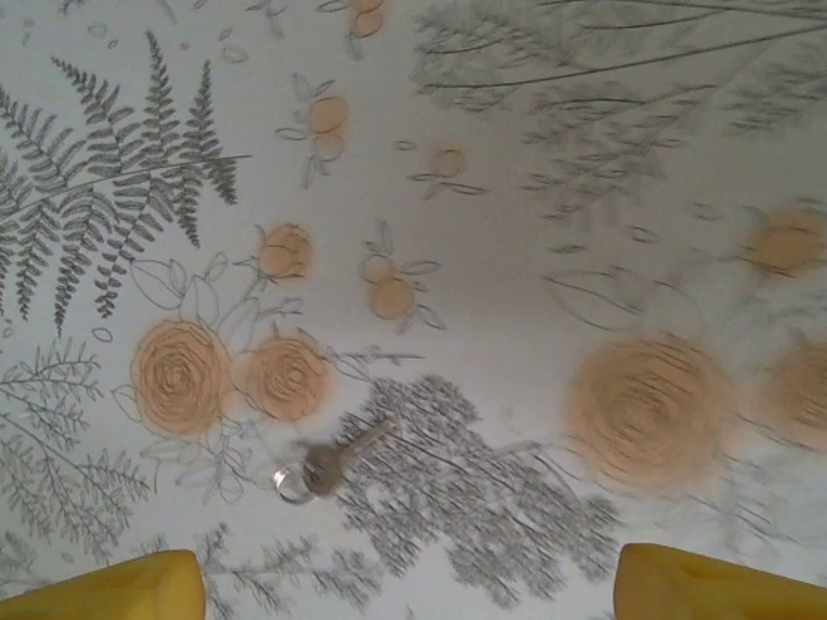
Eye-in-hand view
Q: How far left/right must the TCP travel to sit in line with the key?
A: Left: 0.9 inches
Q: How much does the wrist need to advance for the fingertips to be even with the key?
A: 3.2 inches
